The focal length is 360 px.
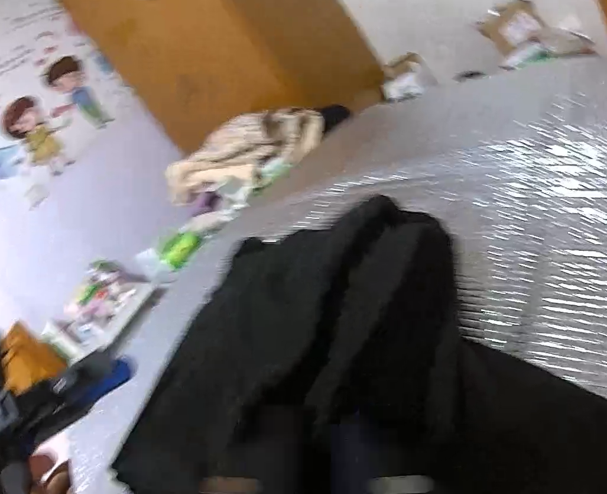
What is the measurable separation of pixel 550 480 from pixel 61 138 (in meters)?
1.814

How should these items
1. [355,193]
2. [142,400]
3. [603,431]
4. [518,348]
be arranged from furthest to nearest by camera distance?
[355,193] > [142,400] > [518,348] > [603,431]

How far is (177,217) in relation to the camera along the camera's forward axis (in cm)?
167.0

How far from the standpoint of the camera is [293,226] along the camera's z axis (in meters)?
0.376

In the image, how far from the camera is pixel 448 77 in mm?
1302

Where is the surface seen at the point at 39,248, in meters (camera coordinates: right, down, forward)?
(-1.109, -0.054, 1.252)

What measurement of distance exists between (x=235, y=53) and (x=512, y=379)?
1246 millimetres

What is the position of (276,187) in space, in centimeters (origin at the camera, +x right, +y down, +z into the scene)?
(-4.1, -9.1, 55.0)

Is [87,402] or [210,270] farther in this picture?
[210,270]

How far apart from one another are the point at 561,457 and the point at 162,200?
1.746 m

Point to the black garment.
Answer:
[351,316]

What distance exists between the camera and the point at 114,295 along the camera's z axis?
120.8 cm

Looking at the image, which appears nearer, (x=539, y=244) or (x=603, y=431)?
(x=603, y=431)

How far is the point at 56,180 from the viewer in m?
1.319

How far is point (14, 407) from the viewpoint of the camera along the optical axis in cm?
13.7

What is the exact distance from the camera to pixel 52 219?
1.301m

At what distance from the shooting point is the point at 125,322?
1.040 m

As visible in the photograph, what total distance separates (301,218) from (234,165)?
2.151ft
